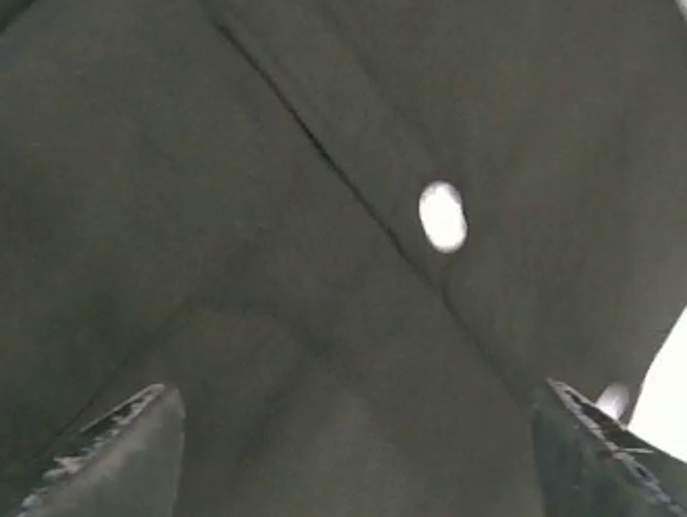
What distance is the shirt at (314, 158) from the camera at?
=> 22.0 cm.
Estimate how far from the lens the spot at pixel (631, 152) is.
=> 27.1 cm.
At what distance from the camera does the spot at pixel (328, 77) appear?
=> 22.1 cm.
